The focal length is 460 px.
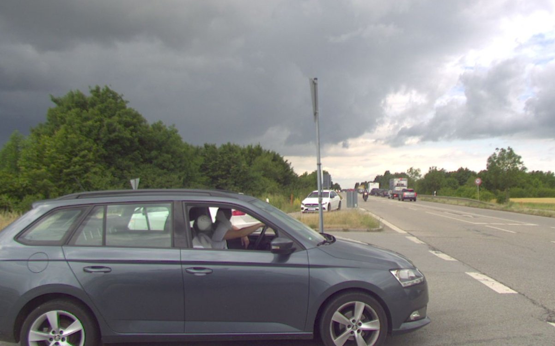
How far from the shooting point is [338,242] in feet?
14.7

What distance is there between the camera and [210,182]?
44123 millimetres

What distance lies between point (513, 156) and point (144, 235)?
54.8 m

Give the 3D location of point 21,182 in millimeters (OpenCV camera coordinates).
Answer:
(-16202, 621, 30593)

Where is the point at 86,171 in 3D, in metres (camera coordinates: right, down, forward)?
(-13.44, -0.10, 33.61)

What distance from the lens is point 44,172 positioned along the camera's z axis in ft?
102

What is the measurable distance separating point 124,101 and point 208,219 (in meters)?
37.4

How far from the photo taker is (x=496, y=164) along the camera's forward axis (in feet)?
167

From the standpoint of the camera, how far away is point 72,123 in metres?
34.4

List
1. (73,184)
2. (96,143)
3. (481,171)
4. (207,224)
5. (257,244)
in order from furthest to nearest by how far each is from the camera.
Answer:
(481,171), (96,143), (73,184), (257,244), (207,224)

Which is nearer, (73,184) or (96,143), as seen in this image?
(73,184)

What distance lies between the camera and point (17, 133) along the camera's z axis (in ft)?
107

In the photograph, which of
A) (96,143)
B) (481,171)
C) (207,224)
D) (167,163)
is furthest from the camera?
(481,171)

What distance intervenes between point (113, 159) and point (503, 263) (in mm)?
31690

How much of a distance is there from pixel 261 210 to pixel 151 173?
110ft

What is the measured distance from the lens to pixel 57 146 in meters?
32.3

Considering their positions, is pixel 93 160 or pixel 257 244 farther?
pixel 93 160

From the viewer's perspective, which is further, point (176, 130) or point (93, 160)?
point (176, 130)

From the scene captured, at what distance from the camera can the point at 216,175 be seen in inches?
1714

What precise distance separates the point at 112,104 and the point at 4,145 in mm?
7969

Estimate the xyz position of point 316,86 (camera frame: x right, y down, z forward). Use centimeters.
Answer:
(69, -148, 810)

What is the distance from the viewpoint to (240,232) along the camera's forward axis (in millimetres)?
4873

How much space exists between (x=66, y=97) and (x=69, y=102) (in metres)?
2.86
